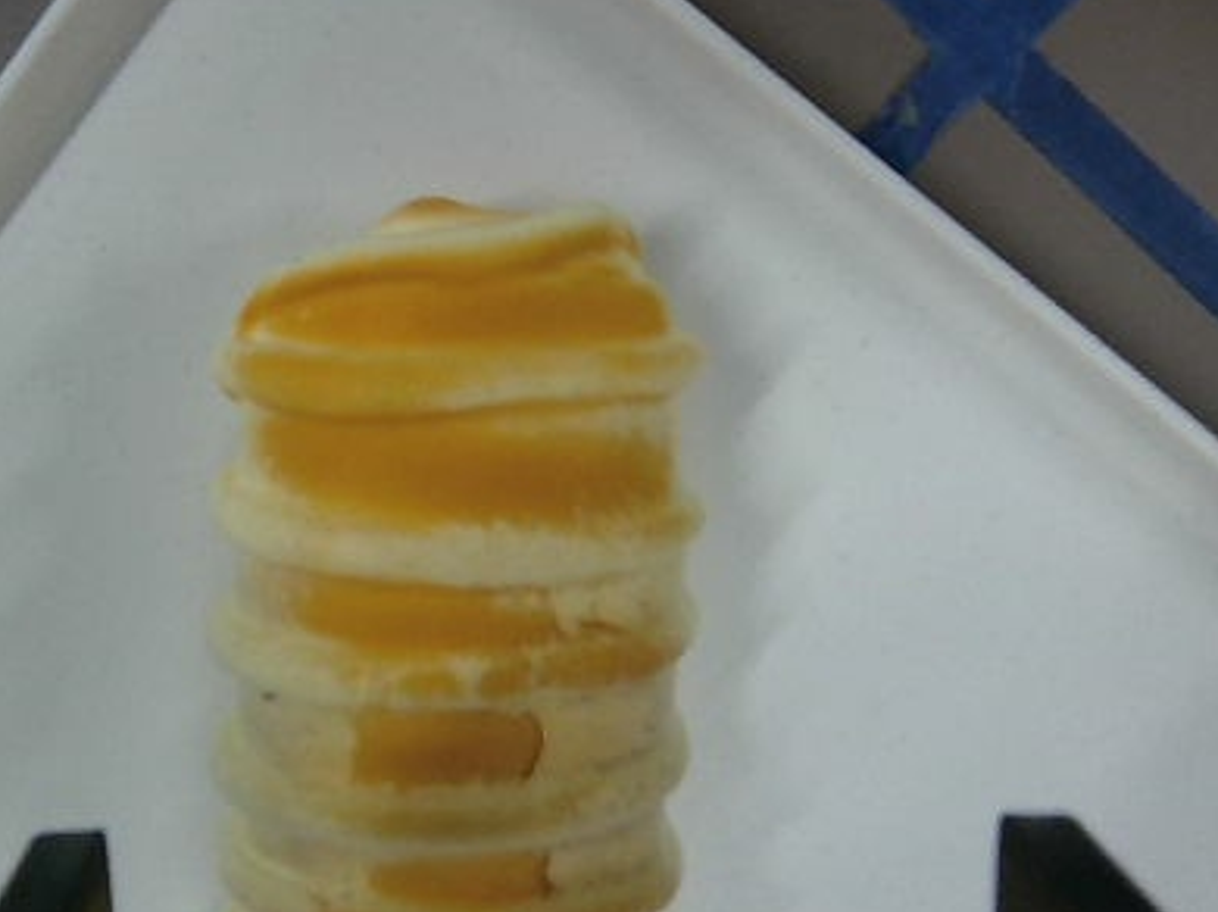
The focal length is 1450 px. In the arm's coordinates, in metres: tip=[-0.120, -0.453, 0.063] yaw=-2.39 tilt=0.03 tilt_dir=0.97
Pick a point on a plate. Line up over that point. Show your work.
Plate: at (997, 588)
Going straight down, the gripper lands at: (536, 753)
Offset right in the picture ~ 0.072 m
Offset up in the picture ~ 0.010 m
Picture right, in the arm's axes = (cos(yaw), sin(yaw)) = (cos(-2.39), sin(-2.39)) = (-0.731, -0.683)
Picture up, in the arm's axes = (-sin(yaw), cos(yaw)) = (0.683, -0.731)
Move = offset right * picture right + offset up * picture up = 0.072 * (-0.731, -0.683) + 0.010 * (0.683, -0.731) = (-0.046, -0.056) m
Target = tip + move = (-0.120, -0.453) + (-0.046, -0.056) = (-0.166, -0.509) m
Length of the move = sqrt((-0.046)**2 + (-0.056)**2) = 0.072 m
Lined up to begin with (within 0.02 m)? 0.072 >= 0.02, so no
